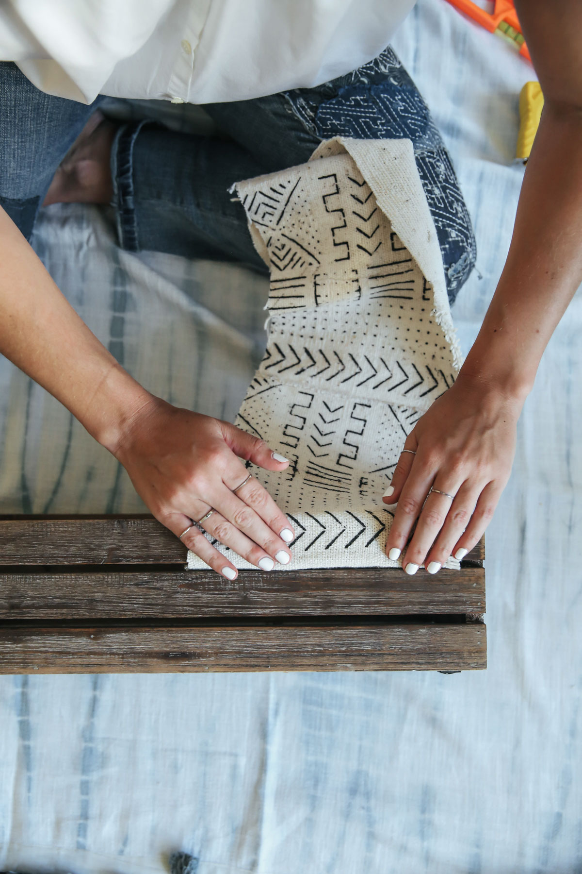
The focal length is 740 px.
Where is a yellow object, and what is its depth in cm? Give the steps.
Position in the image: (528, 118)
Edges: (523, 161), (534, 82)
Span in the image = sqrt((534 - 523)^2 + (161 - 82)^2) = 80 px
Real span ≈ 7.5 cm
Depth = focal length * real span / span in the image = 740 * 7.5 / 80 = 69.4 cm
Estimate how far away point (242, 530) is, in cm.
48.7
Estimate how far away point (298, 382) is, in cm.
57.4
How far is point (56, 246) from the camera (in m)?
0.662
